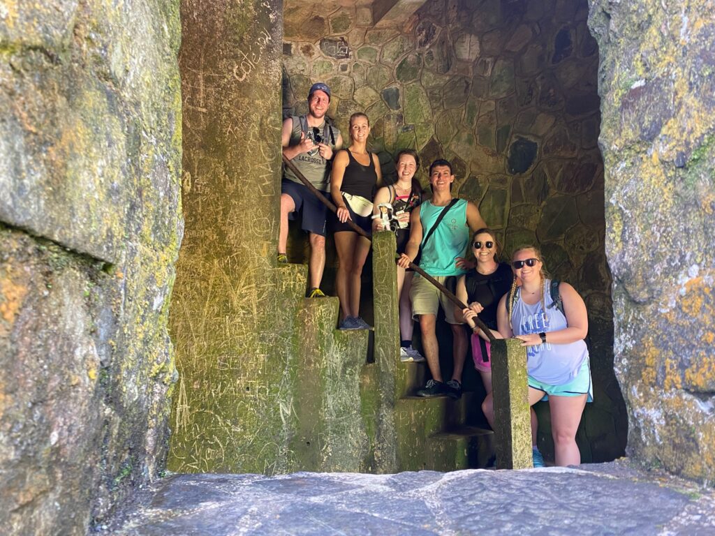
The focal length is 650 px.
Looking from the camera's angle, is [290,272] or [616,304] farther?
[290,272]

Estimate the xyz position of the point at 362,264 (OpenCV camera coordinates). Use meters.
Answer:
(0.03, -0.03, 4.68)

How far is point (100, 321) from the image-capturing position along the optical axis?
132cm

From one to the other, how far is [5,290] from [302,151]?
362 centimetres

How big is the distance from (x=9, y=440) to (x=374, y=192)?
4.03m

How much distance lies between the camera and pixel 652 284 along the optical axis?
181 cm

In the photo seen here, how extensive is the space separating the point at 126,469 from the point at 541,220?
471cm

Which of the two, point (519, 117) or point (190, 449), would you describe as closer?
point (190, 449)

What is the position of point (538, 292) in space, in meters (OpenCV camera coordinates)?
(1.06, 0.14, 3.79)

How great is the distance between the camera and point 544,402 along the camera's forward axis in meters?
5.26

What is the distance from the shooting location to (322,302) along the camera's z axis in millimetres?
4086

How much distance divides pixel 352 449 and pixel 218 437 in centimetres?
90

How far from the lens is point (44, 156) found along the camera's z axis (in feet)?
3.62

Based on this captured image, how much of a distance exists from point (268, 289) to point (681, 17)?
269 centimetres

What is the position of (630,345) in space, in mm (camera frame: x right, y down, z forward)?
(800, 228, 1889)

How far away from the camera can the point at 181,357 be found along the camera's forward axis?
3.68 meters

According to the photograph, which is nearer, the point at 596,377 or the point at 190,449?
the point at 190,449

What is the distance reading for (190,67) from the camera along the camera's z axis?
3.79m

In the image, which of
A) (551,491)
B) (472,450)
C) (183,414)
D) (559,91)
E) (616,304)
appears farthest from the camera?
(559,91)

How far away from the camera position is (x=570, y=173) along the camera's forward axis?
18.2 feet

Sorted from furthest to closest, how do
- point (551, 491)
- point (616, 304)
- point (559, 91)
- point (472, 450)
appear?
1. point (559, 91)
2. point (472, 450)
3. point (616, 304)
4. point (551, 491)

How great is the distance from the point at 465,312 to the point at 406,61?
276 cm

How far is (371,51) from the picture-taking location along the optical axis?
5859mm
